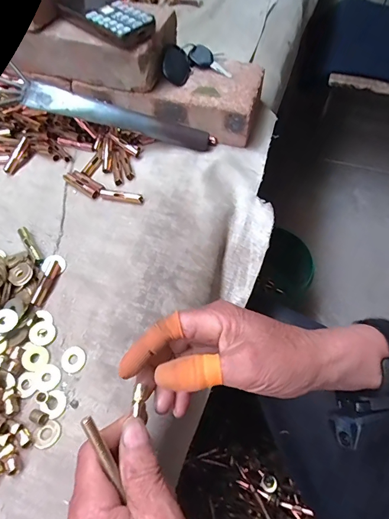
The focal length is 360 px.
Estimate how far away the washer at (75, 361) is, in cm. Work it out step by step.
Endpoints: (73, 346), (73, 374)
Real span ≈ 2.4 cm
Apparent span = 374 - 346 = 28 px
Distance from the camera = focal length · real span / apparent span = 360 · 2.4 / 28 = 30.9 cm
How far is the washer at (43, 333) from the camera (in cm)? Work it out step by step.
Endpoints: (28, 334), (56, 333)
Real span ≈ 2.4 cm
Apparent span = √((56 - 28)² + (334 - 333)²) = 28 px
Distance from the camera = focal length · real span / apparent span = 360 · 2.4 / 28 = 30.9 cm
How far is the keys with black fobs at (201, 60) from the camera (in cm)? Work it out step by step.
Endpoints: (164, 76), (222, 67)
Real span ≈ 7.3 cm
Apparent span = √((222 - 164)² + (76 - 67)²) = 59 px
Distance from the camera = focal length · real span / apparent span = 360 · 7.3 / 59 = 44.5 cm
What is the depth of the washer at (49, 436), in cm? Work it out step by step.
Endpoints: (35, 447), (59, 423)
Real span ≈ 2.6 cm
Apparent span = √((59 - 35)² + (447 - 423)²) = 34 px
Distance from the camera = focal length · real span / apparent span = 360 · 2.6 / 34 = 27.5 cm
